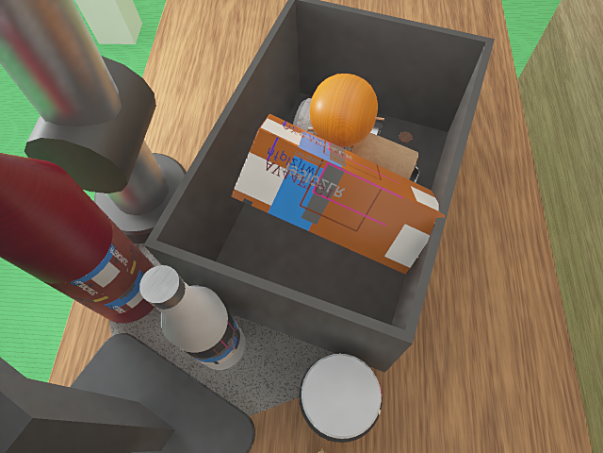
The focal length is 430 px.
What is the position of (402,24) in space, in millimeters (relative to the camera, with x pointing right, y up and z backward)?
(124, 248, -532)

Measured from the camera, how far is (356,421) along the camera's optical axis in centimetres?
40.4

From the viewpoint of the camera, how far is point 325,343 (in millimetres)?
497

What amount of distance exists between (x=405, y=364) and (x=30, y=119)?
6.505 feet

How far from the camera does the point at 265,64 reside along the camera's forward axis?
53.1cm

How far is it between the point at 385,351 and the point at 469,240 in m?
0.243

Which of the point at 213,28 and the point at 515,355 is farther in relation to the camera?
the point at 213,28

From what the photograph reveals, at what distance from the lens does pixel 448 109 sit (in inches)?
24.46

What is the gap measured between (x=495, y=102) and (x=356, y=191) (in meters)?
0.415

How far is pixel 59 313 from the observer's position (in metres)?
1.485

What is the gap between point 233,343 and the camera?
0.468 metres

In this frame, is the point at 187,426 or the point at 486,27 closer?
the point at 187,426

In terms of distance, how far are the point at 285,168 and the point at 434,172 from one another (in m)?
0.311

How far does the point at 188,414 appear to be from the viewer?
49.1 cm

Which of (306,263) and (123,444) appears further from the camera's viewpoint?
(306,263)

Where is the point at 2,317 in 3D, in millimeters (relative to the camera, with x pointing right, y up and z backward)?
(-1028, -312, -1487)

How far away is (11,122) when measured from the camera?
1.873 m
